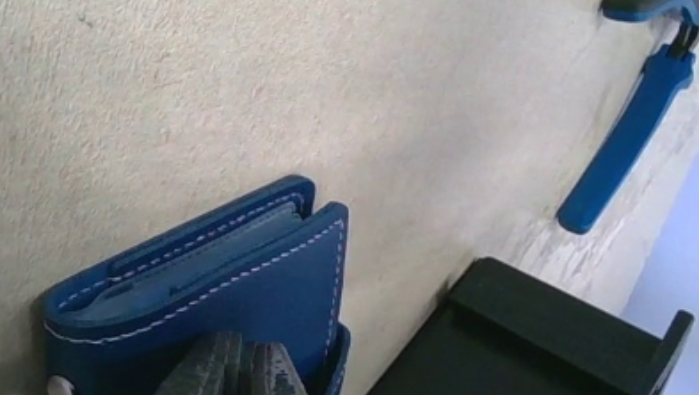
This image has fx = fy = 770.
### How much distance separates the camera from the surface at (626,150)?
about 40.0 cm

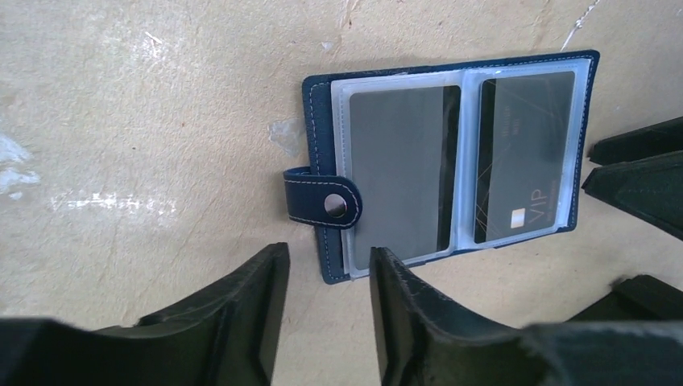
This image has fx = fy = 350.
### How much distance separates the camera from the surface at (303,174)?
about 15.9 cm

